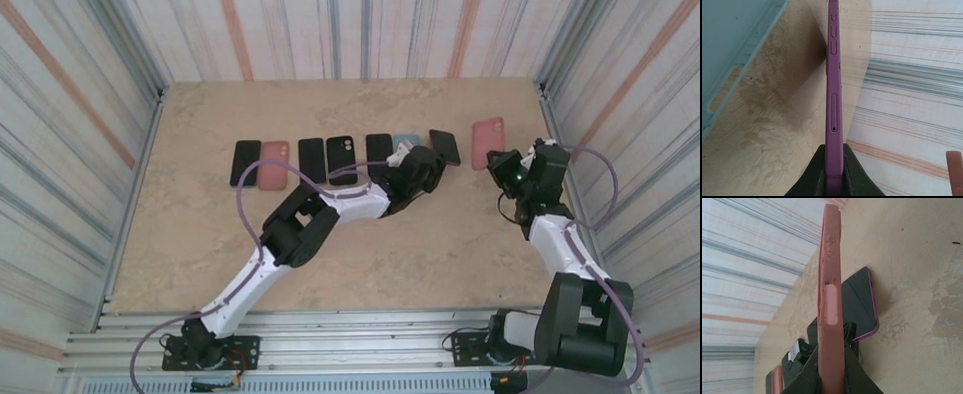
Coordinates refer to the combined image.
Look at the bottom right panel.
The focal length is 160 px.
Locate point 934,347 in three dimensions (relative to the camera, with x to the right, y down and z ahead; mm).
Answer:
(125, 63, 192)

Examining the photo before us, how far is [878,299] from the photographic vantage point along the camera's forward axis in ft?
0.90

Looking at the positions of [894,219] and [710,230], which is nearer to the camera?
[894,219]

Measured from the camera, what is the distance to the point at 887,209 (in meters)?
0.30

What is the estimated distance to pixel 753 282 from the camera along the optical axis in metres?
0.56

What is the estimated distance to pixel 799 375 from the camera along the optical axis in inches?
2.37

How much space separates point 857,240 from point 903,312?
0.634 ft

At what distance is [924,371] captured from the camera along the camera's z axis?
0.20 meters

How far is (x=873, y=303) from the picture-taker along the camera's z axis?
0.23 meters

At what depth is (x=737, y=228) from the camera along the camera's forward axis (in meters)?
0.41

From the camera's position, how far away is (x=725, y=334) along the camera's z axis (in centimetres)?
76.4

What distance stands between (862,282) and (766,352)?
62.0 cm

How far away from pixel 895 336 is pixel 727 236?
0.47 meters

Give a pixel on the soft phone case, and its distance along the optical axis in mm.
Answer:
(830,300), 74 mm

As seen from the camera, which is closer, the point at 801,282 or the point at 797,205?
the point at 797,205

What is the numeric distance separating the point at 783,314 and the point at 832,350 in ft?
1.99

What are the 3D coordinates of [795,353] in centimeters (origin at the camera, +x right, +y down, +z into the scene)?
(-5.7, 9.5, 25.9)

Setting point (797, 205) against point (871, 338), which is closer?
point (871, 338)
